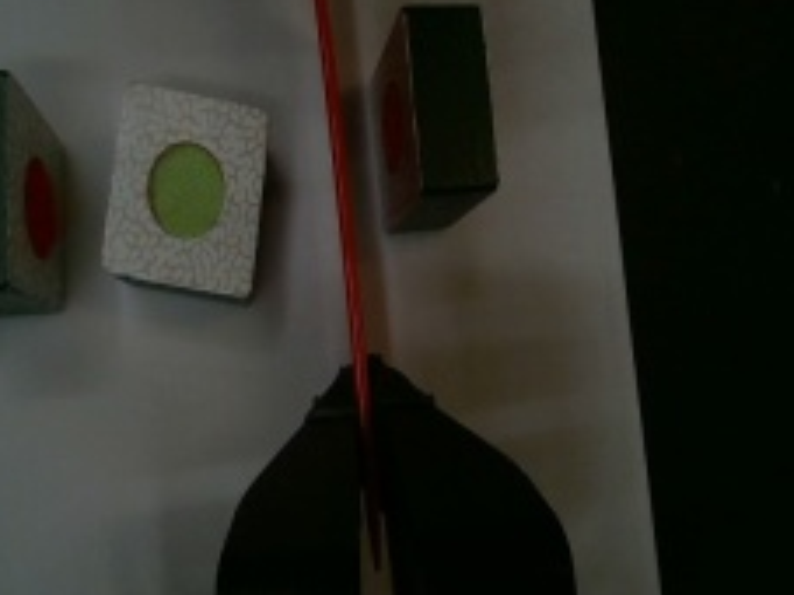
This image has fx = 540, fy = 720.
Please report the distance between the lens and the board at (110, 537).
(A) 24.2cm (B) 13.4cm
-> (B) 13.4cm
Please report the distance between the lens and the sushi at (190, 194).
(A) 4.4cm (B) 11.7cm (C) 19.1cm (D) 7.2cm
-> (B) 11.7cm
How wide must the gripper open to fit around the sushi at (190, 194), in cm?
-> 3.1cm
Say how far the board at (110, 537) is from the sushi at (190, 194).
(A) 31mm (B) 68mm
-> (B) 68mm
